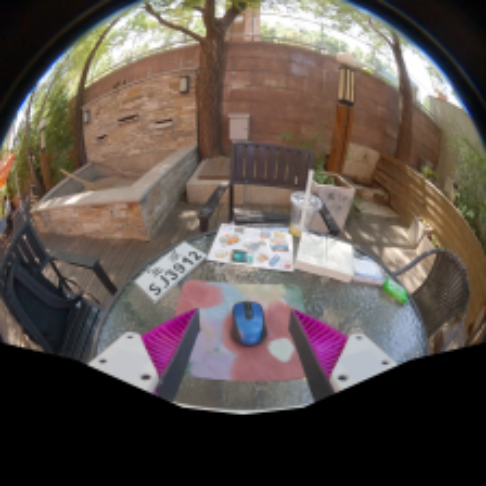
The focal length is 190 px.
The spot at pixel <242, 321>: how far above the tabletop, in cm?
around 3.4 centimetres

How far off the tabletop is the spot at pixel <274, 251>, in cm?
around 0.0 centimetres

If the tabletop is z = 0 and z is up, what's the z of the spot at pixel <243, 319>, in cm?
around 3.3 centimetres

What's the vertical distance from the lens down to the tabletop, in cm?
around 33.3 centimetres

